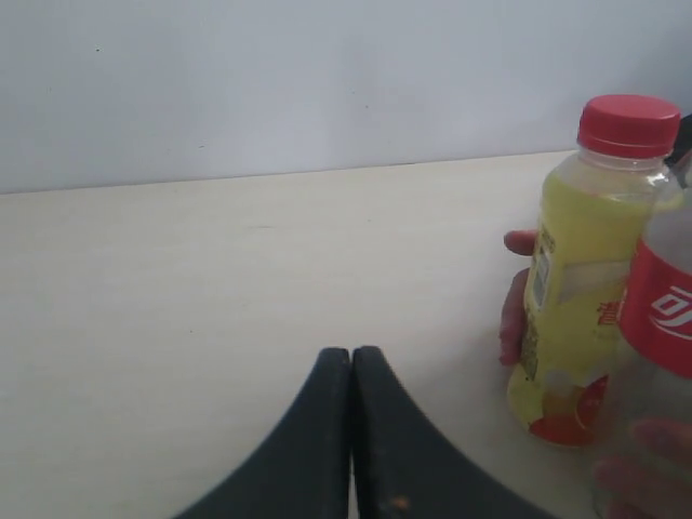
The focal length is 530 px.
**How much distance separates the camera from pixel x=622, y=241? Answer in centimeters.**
24.8 cm.

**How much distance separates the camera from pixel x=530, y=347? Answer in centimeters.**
32.2 cm.

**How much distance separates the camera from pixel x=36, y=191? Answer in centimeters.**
66.9 cm.

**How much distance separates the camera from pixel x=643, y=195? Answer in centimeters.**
24.1 cm.

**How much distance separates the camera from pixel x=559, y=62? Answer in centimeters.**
64.4 cm.

